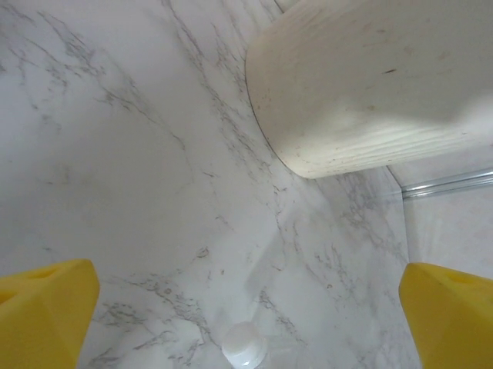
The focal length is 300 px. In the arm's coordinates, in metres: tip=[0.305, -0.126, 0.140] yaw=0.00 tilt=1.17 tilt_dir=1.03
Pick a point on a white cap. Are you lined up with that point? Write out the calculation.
White cap: at (245, 344)
Spot straight below the gripper: (74, 287)
Gap right in the picture ≈ 0.106 m
Gap up in the picture ≈ -0.032 m
Picture right, in the arm's axes = (cos(yaw), sin(yaw)) = (cos(0.00), sin(0.00)) = (1.000, 0.000)
Picture up, in the arm's axes = (-sin(yaw), cos(yaw)) = (0.000, 1.000)
Move = gap right × picture right + gap up × picture up = 0.106 × (1.000, 0.000) + (-0.032) × (0.000, 1.000) = (0.106, -0.032) m
New position = tip + move = (0.305, -0.126) + (0.106, -0.032) = (0.411, -0.158) m
Length of the move = √(0.106² + (-0.032)²) = 0.111 m
Lined up (within 0.02 m)? 0.111 ≥ 0.02, so no
